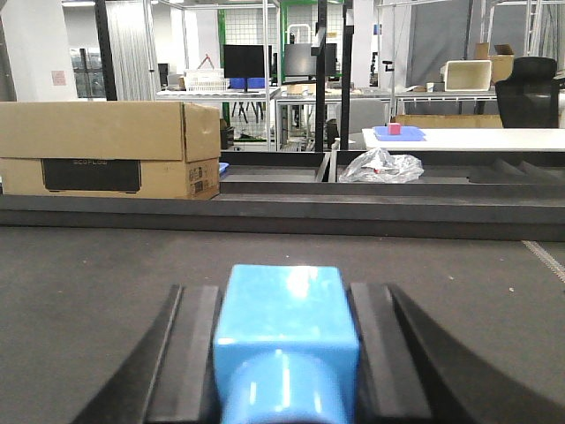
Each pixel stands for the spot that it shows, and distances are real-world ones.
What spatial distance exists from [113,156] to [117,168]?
28mm

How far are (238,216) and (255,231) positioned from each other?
0.167 feet

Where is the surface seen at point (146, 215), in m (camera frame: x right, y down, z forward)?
(-0.311, 0.041, 1.005)

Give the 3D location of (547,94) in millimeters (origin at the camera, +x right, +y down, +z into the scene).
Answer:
(1547, -600, 2554)

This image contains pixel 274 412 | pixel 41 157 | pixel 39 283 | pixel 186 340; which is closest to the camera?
pixel 274 412

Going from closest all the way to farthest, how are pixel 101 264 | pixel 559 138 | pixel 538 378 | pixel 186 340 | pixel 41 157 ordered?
1. pixel 186 340
2. pixel 538 378
3. pixel 101 264
4. pixel 41 157
5. pixel 559 138

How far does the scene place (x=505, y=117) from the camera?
2552 millimetres

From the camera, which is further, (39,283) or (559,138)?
(559,138)

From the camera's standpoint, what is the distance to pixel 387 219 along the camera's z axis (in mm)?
931

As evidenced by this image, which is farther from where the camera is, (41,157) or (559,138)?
(559,138)

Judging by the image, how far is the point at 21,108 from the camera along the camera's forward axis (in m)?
0.994

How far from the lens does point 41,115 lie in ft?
3.257

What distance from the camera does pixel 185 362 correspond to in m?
0.093

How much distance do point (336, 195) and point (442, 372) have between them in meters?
1.096

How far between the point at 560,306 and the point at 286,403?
75.2cm

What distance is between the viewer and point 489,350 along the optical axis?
58.5cm

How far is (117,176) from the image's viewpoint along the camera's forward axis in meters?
1.009

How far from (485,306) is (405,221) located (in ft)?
0.919

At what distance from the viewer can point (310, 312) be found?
9.5 cm

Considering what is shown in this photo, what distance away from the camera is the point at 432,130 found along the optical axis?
2311 millimetres

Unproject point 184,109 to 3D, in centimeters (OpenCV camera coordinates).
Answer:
(-21.3, -19.5, 96.6)

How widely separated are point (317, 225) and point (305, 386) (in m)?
0.885

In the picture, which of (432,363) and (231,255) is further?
(231,255)
